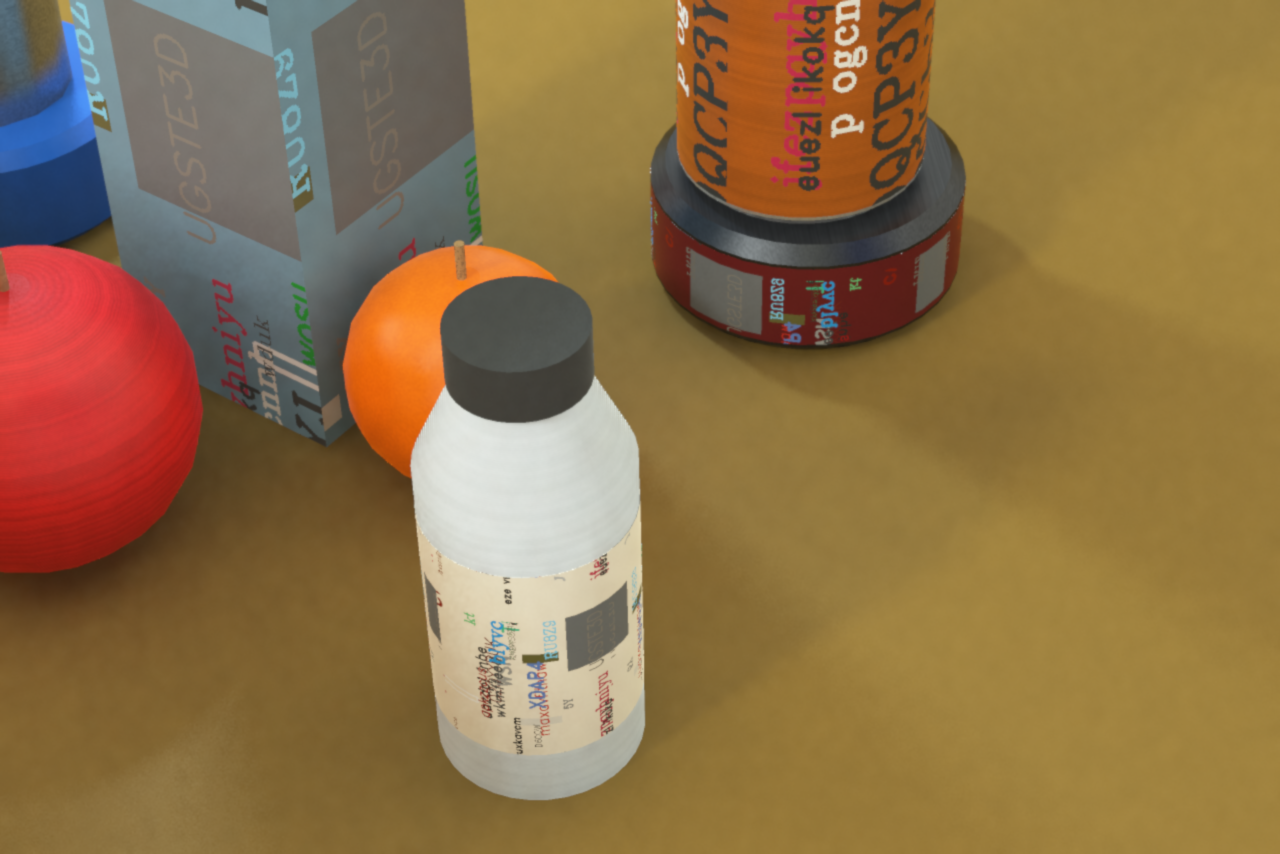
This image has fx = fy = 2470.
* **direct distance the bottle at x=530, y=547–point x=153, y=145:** 17.2 centimeters
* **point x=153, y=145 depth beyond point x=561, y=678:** 8.2 centimeters
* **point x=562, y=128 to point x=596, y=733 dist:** 25.6 centimeters
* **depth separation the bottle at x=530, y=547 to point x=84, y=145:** 19.0 centimeters
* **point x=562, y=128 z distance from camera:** 73.8 centimeters
